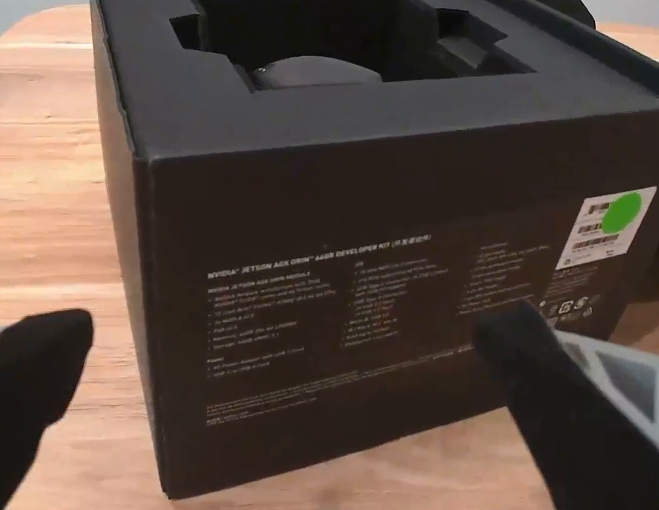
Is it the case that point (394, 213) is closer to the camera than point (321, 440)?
yes
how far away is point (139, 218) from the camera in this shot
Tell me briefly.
About 15.2cm.
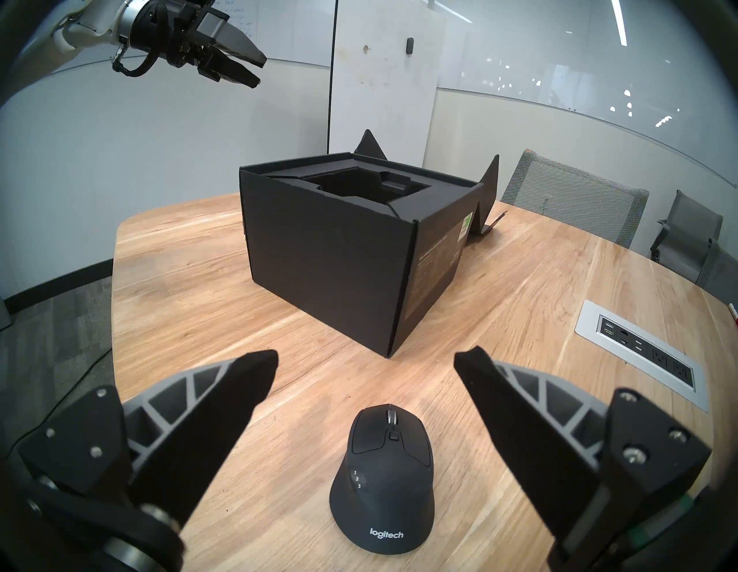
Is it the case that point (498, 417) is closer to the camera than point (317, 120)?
yes
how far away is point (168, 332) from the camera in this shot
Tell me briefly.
About 28.7cm.
